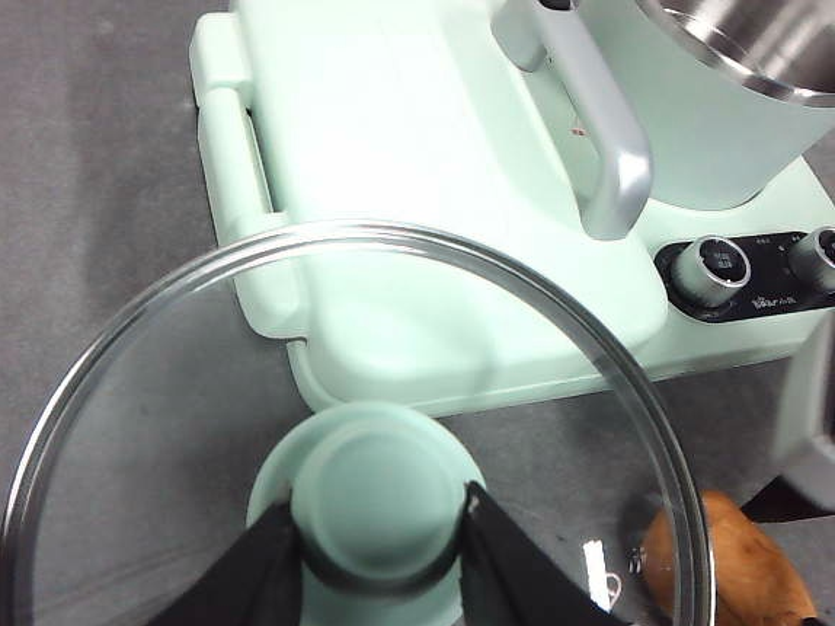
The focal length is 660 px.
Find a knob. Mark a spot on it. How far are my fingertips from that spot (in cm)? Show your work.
Where the fingertips would meet: at (385, 508), depth: about 12.3 cm
Knob: at (710, 270), depth: about 33.4 cm
Forward = object depth - fingertip depth = 33.4 - 12.3 = 21.1 cm
Right of the fingertips: about 16.5 cm
Down from the fingertips: about -7.0 cm
Total distance = sqrt(forward^2 + right^2 + down^2) = sqrt(21.1^2 + 16.5^2 + (-7.0)^2) = 27.7 cm
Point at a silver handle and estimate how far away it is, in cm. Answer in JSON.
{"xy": [533, 29], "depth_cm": 32.4}
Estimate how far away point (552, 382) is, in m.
0.301
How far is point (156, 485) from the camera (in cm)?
29.6
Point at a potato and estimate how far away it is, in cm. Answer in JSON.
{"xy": [765, 603], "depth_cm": 28.1}
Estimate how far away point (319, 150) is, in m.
0.295
